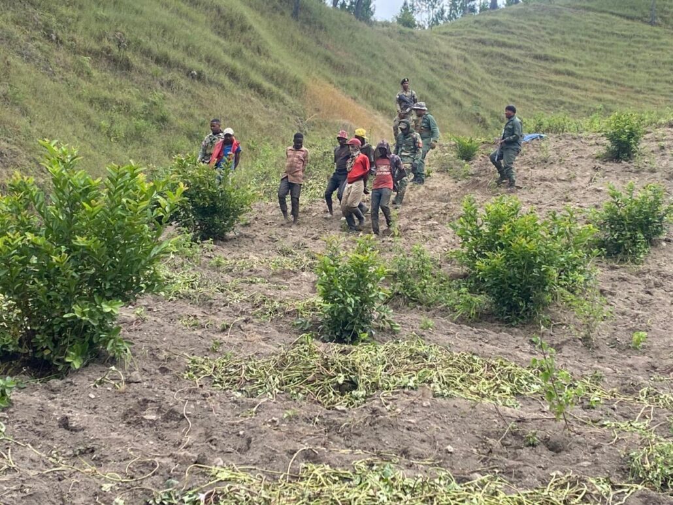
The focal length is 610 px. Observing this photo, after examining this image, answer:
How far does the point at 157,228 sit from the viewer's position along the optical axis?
4.15m

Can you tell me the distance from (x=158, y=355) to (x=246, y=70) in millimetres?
18156

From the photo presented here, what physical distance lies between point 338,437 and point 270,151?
43.4ft

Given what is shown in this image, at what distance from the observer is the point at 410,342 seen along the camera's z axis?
5.11m

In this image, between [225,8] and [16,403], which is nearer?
[16,403]

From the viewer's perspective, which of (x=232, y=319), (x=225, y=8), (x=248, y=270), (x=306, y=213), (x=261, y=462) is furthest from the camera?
(x=225, y=8)

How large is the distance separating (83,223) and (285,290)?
2859 millimetres

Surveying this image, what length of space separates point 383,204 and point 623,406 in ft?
17.6

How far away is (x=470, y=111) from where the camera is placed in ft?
101

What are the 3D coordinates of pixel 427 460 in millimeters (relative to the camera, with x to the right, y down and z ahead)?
(504, 1154, 3369)

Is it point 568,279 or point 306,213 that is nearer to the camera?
point 568,279

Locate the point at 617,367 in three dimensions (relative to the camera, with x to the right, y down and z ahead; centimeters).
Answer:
(235, 96, 508)

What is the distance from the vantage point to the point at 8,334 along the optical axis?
12.9 ft

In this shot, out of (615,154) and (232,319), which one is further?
(615,154)

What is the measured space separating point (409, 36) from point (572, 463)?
38.6 metres

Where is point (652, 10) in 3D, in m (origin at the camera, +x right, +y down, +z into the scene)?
(24.15, -18.48, 46.53)

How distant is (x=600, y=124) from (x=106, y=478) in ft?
48.5

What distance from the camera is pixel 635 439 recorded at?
3623 mm

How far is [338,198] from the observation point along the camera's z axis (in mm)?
10984

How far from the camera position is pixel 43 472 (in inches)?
119

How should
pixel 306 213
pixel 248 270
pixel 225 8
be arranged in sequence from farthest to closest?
pixel 225 8, pixel 306 213, pixel 248 270

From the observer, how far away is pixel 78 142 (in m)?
12.8

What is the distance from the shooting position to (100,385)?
393 cm
